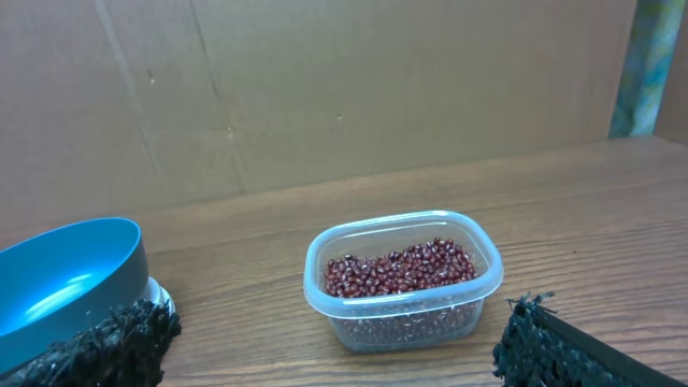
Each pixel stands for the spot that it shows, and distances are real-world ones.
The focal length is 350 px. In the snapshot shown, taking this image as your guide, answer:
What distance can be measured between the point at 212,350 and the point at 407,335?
18.3 centimetres

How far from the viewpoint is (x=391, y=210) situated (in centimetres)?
50.7

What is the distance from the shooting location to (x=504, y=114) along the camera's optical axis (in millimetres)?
598

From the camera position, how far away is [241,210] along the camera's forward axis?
0.583 metres

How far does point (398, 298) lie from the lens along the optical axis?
250 millimetres

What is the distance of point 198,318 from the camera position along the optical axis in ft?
1.197

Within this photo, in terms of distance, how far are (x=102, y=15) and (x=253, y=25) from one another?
0.224 meters

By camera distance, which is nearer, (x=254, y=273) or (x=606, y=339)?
(x=606, y=339)

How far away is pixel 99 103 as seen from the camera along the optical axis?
0.570 m

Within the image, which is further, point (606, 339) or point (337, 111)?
point (337, 111)

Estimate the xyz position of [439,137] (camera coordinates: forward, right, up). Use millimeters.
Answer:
(611, 172, 96)

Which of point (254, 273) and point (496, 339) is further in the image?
point (254, 273)

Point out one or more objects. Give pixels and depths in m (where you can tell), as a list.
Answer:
- brown cardboard wall [323,86]: 0.570 m
- bright blue bowl [65,274]: 0.372 m
- clear plastic tub [403,312]

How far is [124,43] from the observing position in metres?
0.534

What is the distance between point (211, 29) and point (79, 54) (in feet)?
0.697

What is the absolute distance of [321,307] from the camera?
26.0 cm

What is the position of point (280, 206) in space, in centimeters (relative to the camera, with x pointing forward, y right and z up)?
(57.3, -10.0, -2.4)

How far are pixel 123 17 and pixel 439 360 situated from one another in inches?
24.28
